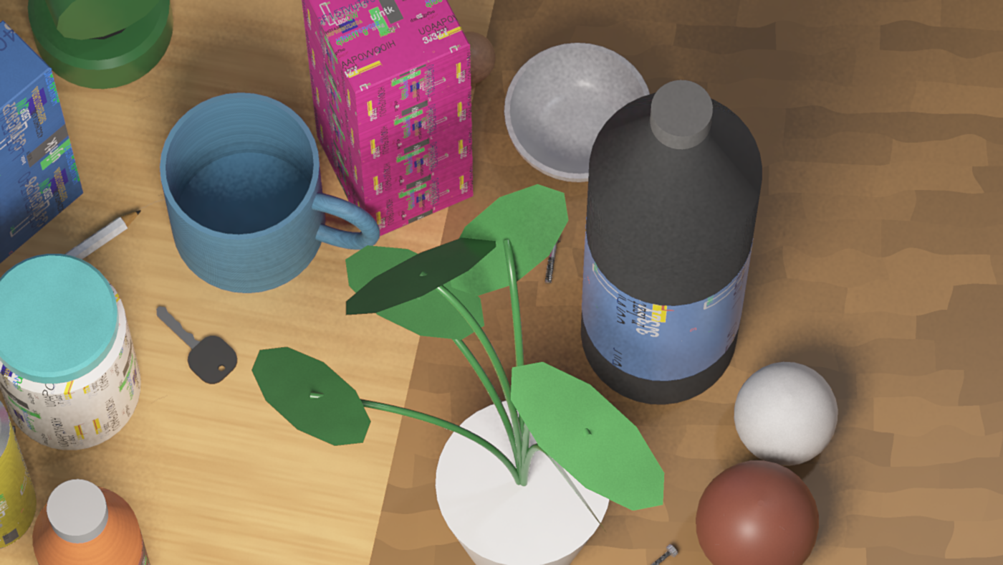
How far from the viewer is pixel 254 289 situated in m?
2.229

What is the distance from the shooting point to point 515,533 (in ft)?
6.879

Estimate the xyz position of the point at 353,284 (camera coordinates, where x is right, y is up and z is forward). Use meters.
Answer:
(-0.075, -0.001, 2.026)

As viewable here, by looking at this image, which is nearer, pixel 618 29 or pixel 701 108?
pixel 701 108

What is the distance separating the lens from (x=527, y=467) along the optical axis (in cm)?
207.1

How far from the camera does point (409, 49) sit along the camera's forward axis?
6.758 ft

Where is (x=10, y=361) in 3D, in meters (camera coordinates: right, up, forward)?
(-0.259, -0.042, 2.094)

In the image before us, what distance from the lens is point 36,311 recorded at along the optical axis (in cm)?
210.4

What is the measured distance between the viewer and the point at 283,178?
225.5 cm

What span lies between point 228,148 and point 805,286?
33.5 cm

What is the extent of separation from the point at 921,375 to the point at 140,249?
1.460 ft

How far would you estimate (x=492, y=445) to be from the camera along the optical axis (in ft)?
6.752

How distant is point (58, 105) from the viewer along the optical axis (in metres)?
2.137

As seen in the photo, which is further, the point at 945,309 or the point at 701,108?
the point at 945,309

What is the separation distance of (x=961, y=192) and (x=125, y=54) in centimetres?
48.0

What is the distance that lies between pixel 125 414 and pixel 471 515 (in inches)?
8.53

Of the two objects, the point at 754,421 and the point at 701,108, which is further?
the point at 754,421

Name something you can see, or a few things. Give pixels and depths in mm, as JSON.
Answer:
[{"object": "mug", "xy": [251, 194], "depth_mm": 2252}, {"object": "key", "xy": [203, 351], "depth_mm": 2219}]
